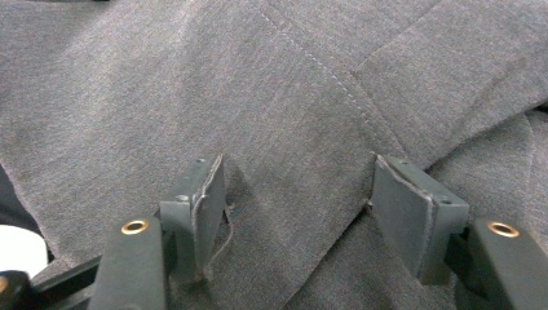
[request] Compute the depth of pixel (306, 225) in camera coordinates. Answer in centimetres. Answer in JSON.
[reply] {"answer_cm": 10}
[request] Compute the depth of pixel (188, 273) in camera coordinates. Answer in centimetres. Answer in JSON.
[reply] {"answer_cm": 7}
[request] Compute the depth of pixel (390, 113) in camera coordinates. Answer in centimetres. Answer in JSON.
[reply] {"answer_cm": 11}
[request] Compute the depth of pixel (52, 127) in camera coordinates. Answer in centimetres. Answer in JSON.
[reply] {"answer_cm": 15}
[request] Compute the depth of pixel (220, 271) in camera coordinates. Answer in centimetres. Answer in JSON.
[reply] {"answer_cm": 10}
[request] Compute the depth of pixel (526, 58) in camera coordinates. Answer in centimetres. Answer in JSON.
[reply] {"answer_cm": 10}
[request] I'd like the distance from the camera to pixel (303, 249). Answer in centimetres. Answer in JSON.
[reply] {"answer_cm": 10}
